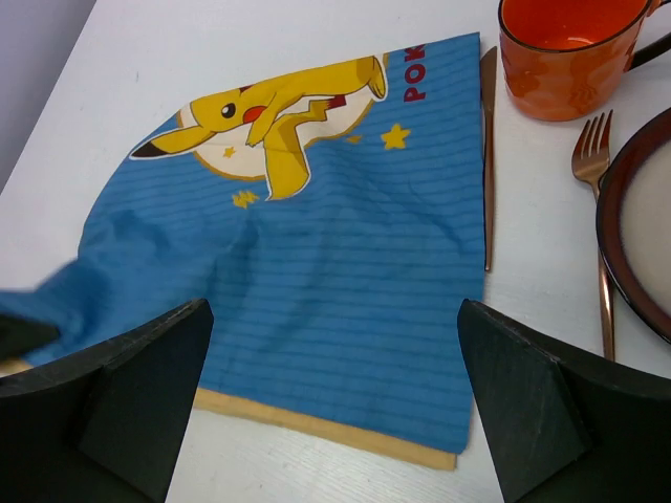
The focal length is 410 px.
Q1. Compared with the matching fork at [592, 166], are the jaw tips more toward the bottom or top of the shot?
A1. The jaw tips are closer to the bottom edge than the matching fork at [592, 166].

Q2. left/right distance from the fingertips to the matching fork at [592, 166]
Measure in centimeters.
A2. That's 18.8 cm to the right.

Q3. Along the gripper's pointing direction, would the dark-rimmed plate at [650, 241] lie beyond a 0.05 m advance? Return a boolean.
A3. True

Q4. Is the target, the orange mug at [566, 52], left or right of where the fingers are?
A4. Right.

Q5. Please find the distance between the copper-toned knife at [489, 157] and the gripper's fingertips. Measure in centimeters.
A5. Estimated at 25.1 cm.

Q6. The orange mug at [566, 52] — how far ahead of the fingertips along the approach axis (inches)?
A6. Still 7.3 in.

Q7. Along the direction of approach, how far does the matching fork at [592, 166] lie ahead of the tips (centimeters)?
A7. 16.0 cm more.

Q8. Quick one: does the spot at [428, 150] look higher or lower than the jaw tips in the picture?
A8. The spot at [428, 150] is higher in the picture.

